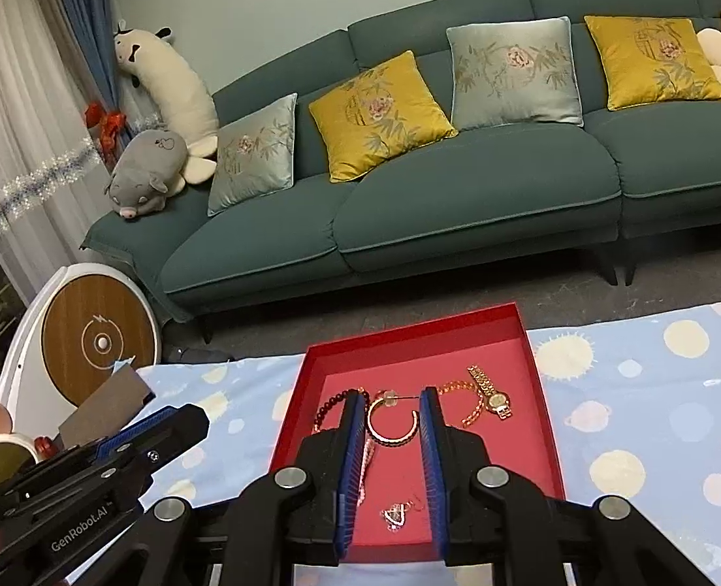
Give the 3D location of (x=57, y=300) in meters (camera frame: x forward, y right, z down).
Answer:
(0.975, -0.934, 0.020)

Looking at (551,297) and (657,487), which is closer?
(657,487)

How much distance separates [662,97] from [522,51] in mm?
450

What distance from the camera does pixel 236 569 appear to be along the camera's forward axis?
52mm

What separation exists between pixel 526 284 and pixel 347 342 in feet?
2.664

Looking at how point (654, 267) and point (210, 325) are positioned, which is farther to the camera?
point (210, 325)

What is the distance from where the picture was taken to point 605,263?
937mm

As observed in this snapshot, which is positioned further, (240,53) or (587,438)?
(240,53)

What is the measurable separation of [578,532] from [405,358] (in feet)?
1.287

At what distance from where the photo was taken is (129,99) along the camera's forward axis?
1694mm

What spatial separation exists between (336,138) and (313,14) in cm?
68.6

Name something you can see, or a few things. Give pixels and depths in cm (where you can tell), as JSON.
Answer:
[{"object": "red tray", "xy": [547, 434], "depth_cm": 27.6}, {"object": "watch", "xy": [488, 395], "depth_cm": 36.4}, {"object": "gold hoop earring", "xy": [392, 428]}]

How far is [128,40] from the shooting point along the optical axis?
148.7cm

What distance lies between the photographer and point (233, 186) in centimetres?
142.8

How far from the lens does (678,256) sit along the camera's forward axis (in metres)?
0.899

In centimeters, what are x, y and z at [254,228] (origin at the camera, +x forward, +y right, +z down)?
(117.8, -32.2, -19.4)

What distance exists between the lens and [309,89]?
4.811ft

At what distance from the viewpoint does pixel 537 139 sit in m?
0.922
